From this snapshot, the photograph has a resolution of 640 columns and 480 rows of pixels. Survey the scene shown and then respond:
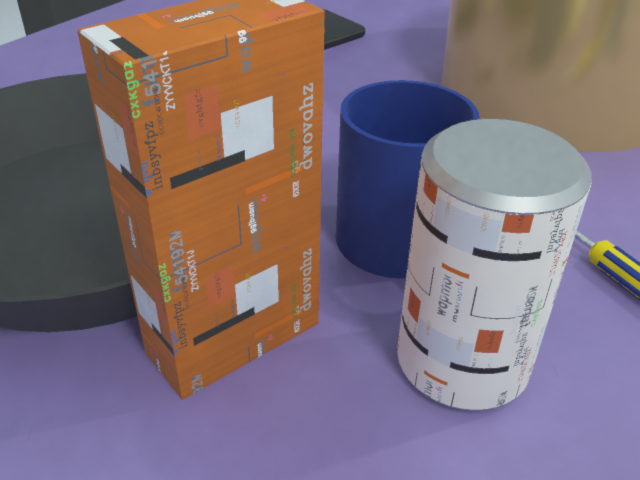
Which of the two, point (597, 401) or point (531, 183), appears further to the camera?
point (597, 401)

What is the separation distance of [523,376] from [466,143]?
114mm

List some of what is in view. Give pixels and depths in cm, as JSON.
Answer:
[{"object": "can", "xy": [487, 258], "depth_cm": 26.2}, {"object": "mug", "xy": [387, 167], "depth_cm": 35.1}]

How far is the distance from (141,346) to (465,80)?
0.326 m

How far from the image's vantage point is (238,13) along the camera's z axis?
254 millimetres

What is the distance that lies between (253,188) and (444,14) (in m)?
0.512

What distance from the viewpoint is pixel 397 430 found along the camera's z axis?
0.314m

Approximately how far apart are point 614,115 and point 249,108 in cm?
33.0

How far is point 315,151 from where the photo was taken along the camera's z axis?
0.296 m

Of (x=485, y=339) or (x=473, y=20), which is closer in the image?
(x=485, y=339)

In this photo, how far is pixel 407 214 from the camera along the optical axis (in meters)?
0.366

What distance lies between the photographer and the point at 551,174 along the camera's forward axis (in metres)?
0.259

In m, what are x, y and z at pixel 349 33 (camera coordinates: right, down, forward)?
(0.028, -0.197, 0.656)

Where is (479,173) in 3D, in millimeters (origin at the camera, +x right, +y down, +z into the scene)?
(60, -25, 259)

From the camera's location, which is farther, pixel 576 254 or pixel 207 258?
pixel 576 254

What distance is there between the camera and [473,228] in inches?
10.10

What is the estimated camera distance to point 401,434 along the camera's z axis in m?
0.312

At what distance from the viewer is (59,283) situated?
1.251 ft
